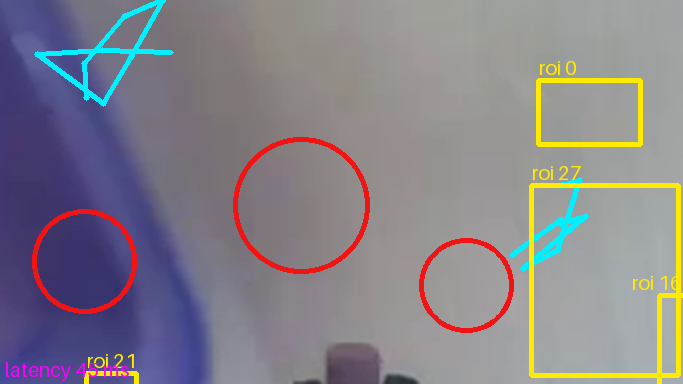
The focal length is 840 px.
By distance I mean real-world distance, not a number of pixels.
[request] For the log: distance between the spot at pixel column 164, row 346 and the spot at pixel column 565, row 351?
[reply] around 66mm
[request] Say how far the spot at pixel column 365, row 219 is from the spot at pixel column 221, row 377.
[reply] around 34mm
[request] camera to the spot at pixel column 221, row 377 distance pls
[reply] around 132mm
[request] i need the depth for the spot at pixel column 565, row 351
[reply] around 142mm
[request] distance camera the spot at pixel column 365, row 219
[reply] around 129mm
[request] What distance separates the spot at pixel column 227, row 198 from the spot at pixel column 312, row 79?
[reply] around 21mm
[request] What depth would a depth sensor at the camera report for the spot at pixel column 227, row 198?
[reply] around 125mm
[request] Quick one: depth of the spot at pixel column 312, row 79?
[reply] around 122mm
